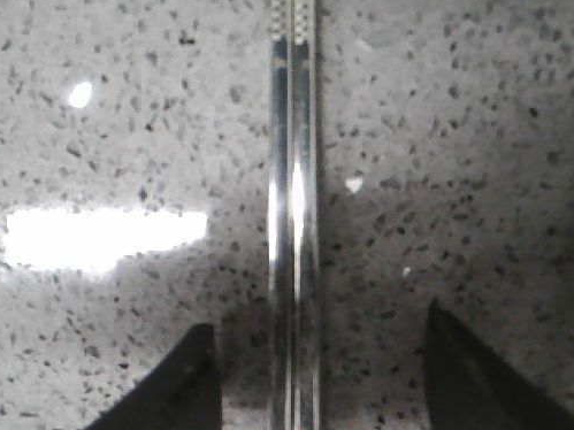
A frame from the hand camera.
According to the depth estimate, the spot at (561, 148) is 11.2 centimetres from the camera.
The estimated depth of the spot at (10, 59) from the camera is 11.6 centimetres.
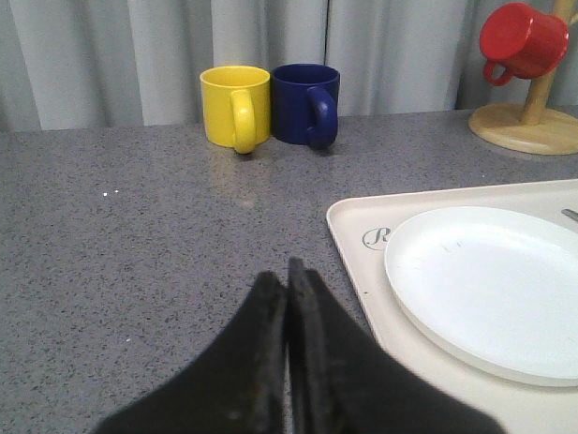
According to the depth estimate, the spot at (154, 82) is 60.7 centimetres from the camera.
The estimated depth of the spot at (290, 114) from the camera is 56.9 centimetres.
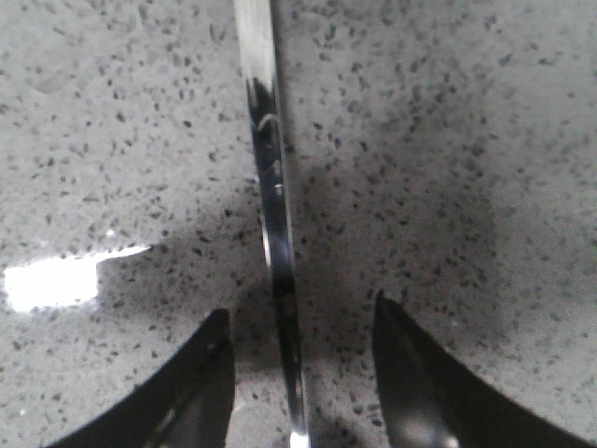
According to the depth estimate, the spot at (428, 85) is 11.8 centimetres from the camera.
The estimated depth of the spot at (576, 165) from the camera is 12.4 centimetres.
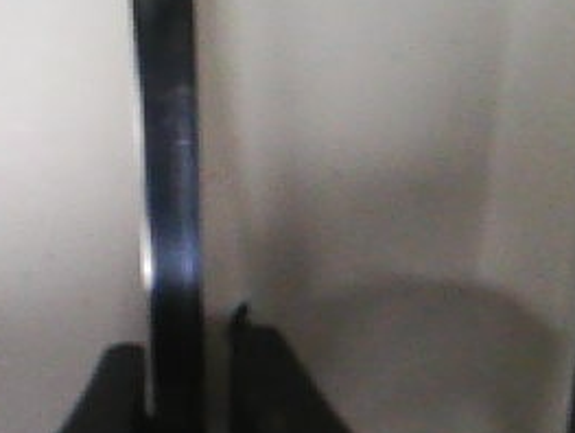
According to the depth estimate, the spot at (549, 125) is 12.3 centimetres from the camera.
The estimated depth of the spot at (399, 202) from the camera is 12.5 centimetres.
